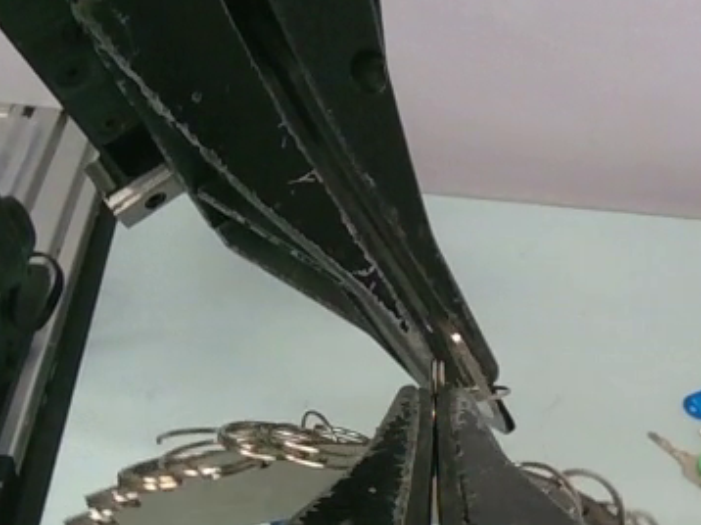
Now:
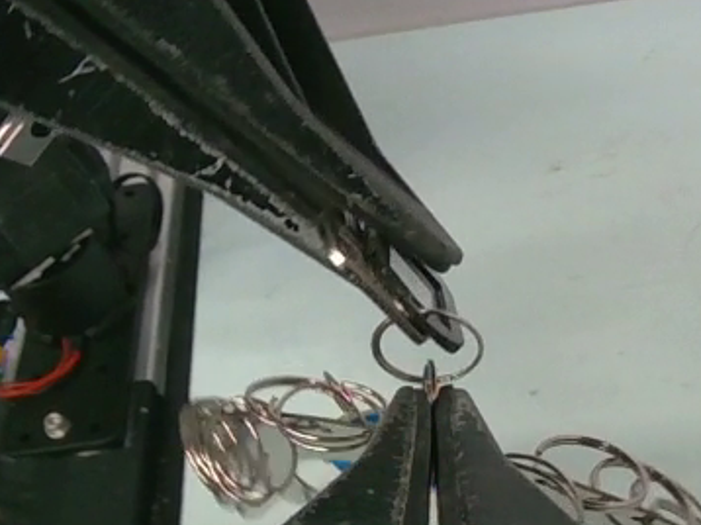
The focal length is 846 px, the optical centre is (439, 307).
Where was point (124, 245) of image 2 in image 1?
[16, 319]
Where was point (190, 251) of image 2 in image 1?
[75, 340]
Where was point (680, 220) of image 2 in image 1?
[538, 397]
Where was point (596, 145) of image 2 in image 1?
hidden
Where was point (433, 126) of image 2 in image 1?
hidden
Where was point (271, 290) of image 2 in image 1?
[153, 391]
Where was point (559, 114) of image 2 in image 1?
hidden
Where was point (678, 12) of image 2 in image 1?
[554, 224]
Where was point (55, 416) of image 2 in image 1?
out of view
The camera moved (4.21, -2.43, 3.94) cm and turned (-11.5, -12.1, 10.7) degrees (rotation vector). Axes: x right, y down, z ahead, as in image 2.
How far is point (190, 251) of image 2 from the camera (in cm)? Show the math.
In image 1: (75, 340)
Lens distortion: small
Corrected for the turn = (75, 340) rotated by (11.5, 12.1, -10.7) degrees = (266, 220)
Parallax in x = 266 - 190 = 76 px
Pixels from centre = 266 - 439 = -173 px
Depth = (focal length * move right - pixels from centre * move ahead) / parallax = (846 * 4.21 - (-173) * 3.94) / 76 = (3561.66 - (-681.62)) / 76 = 4243.28 / 76 = 55.8 cm
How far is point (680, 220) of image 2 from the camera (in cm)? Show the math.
In image 1: (538, 397)
Lens distortion: small
Corrected for the turn = (538, 397) rotated by (11.5, 12.1, -10.7) degrees = (726, 189)
Parallax in x = 726 - 680 = 46 px
Pixels from centre = 726 - 439 = 287 px
Depth = (focal length * move right - pixels from centre * move ahead) / parallax = (846 * 4.21 - 287 * 3.94) / 46 = (3561.66 - 1130.78) / 46 = 2430.88 / 46 = 52.8 cm
